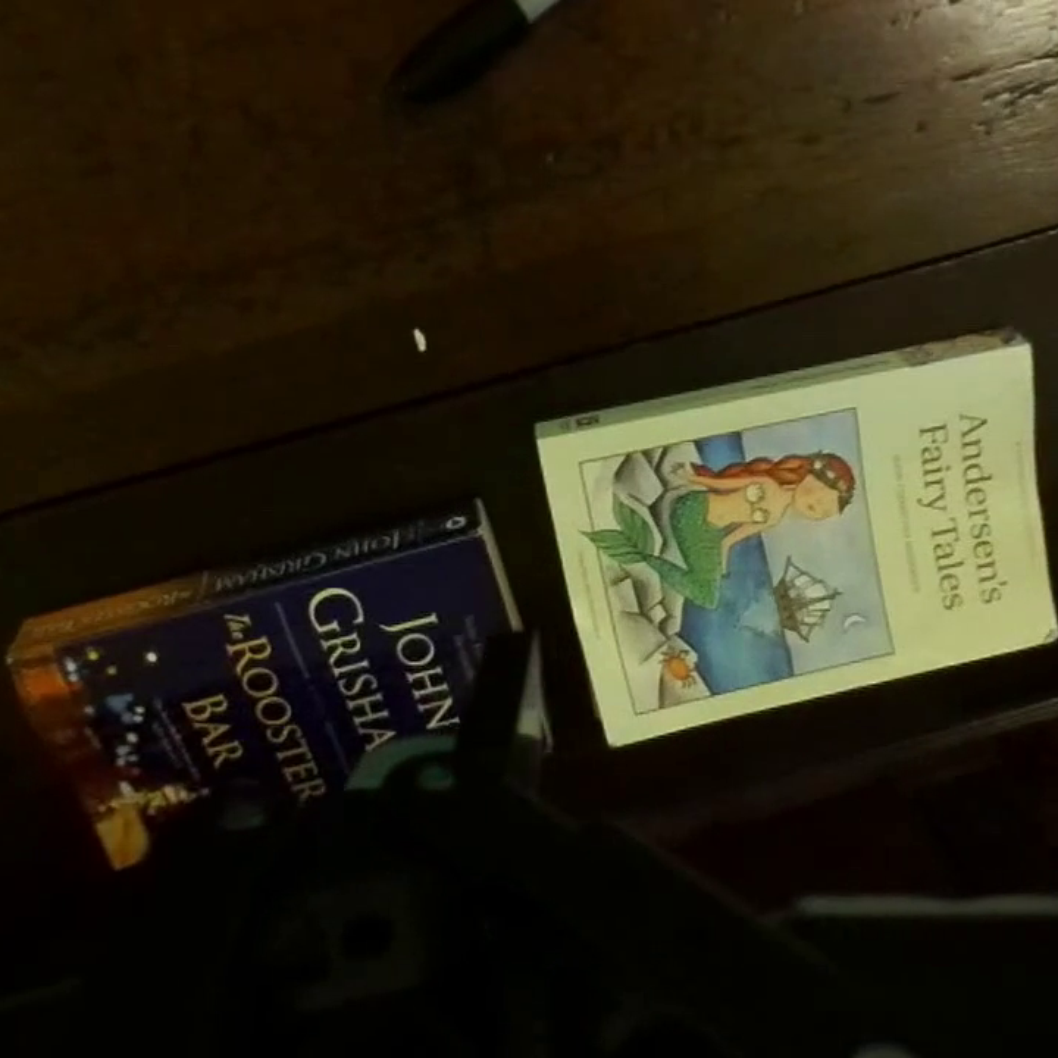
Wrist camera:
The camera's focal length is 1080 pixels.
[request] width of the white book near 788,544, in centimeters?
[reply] 13.4
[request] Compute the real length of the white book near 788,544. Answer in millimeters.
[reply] 202
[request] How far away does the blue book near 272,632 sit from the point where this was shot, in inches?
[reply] 16.0
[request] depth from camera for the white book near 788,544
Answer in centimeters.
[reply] 43.4
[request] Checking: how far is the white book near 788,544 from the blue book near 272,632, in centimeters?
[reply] 20.3
